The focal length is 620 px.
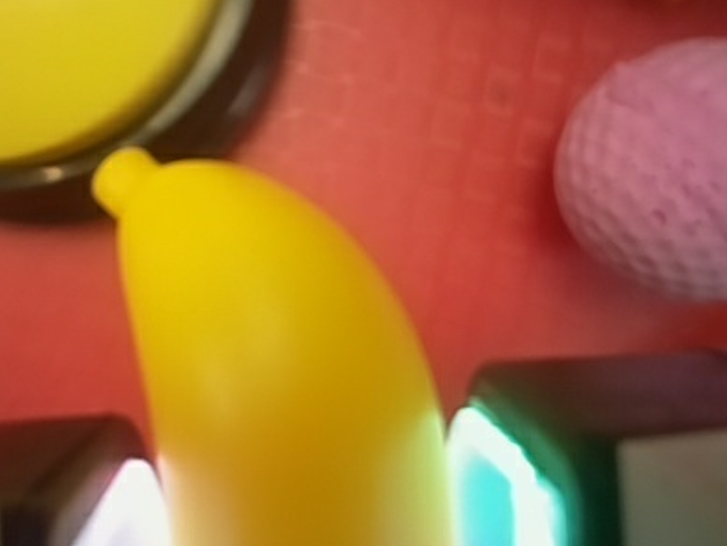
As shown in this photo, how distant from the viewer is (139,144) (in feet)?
0.284

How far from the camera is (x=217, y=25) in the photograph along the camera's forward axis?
84 millimetres

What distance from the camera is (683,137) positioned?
0.087 m

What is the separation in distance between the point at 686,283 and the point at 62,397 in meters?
0.108

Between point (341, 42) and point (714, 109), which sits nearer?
point (714, 109)

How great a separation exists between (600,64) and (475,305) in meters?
0.052

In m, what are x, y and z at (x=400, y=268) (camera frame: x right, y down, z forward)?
(0.007, -0.001, 0.117)

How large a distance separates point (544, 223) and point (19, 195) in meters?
0.093

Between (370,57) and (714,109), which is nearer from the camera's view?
(714,109)

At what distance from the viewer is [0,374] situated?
110 mm

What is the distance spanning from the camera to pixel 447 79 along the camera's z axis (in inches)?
4.53

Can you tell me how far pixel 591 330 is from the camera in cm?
12.2

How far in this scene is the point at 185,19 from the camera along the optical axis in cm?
7.7

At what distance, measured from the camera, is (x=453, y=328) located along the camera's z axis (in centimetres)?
11.9

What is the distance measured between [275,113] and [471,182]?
39 millimetres

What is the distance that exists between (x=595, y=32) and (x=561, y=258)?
44 millimetres

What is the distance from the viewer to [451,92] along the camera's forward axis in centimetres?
11.5

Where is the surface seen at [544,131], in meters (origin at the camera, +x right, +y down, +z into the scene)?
(0.034, -0.027, 0.118)

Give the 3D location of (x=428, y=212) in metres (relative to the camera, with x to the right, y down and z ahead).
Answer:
(0.012, -0.011, 0.117)

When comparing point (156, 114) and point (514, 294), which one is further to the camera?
point (514, 294)
